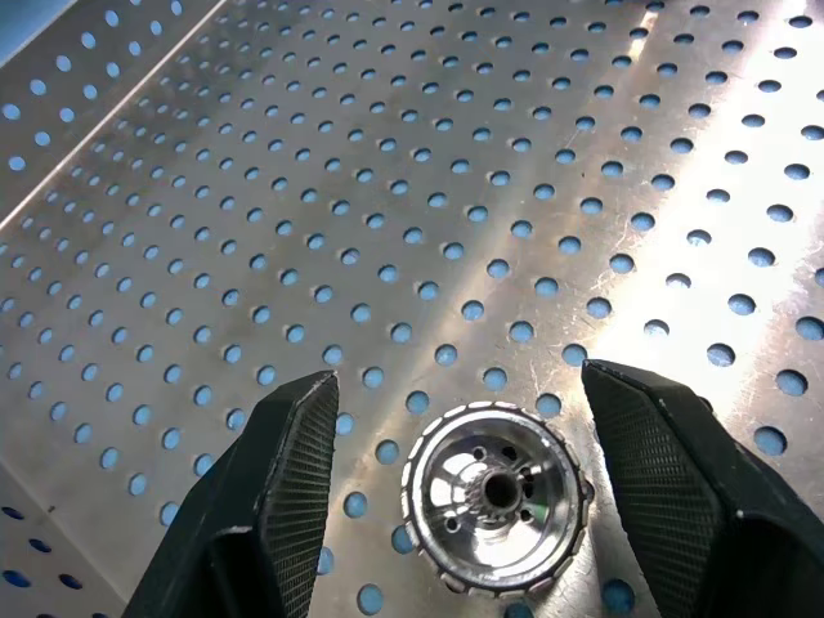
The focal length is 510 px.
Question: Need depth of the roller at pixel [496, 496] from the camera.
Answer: Looks like 0.110 metres.

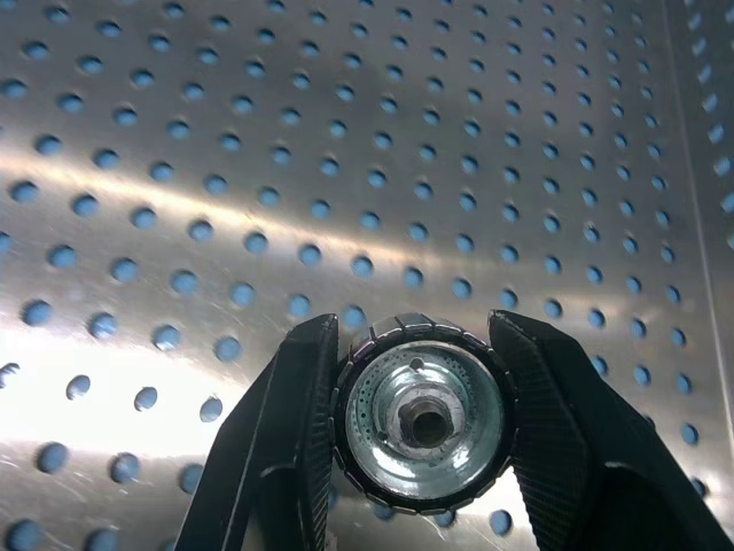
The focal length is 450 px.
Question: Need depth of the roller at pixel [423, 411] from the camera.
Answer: Looks like 0.081 metres.

